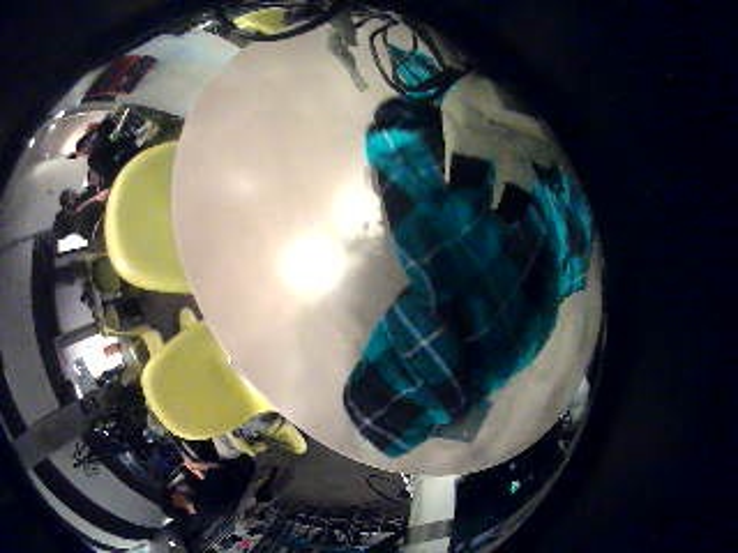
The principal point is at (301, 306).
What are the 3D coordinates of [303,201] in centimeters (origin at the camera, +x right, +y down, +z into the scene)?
(0.3, -8.9, 13.2)

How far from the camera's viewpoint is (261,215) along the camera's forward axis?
152 mm

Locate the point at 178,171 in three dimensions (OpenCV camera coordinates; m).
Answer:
(-0.191, -0.213, 0.188)

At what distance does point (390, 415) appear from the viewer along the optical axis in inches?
2.51

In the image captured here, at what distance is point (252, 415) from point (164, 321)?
201.9 cm

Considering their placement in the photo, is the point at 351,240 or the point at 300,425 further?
the point at 300,425

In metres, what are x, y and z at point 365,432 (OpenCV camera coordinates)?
(0.032, 0.061, 0.069)

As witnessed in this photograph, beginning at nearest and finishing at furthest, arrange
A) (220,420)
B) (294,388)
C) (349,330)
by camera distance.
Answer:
1. (349,330)
2. (294,388)
3. (220,420)

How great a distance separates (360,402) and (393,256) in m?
0.100

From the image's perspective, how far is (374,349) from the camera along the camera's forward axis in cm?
7.5

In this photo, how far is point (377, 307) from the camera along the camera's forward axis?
13.0 centimetres

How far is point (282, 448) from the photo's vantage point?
1285 millimetres

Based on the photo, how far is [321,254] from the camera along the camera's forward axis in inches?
5.40

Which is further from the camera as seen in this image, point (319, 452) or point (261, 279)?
point (319, 452)

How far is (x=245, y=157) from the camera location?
0.142 m

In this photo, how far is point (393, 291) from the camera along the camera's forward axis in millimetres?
121

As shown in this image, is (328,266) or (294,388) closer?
(328,266)

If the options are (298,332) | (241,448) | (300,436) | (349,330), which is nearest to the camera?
(349,330)

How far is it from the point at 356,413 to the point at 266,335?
132 mm

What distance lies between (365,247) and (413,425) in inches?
4.63

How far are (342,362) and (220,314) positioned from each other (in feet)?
0.524

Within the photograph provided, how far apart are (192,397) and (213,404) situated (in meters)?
0.093

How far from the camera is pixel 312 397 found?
0.598ft
